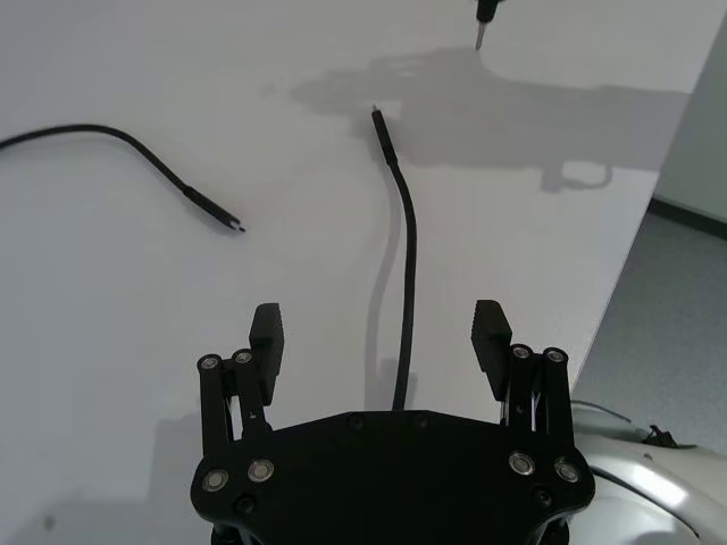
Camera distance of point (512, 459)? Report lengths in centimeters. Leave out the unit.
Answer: 10.3
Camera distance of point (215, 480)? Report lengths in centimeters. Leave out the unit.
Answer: 10.0
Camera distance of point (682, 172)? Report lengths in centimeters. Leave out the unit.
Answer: 118.7
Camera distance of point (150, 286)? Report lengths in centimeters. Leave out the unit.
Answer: 23.2
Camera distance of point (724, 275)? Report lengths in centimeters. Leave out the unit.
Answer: 126.4
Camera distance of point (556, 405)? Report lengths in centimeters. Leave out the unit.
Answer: 13.1
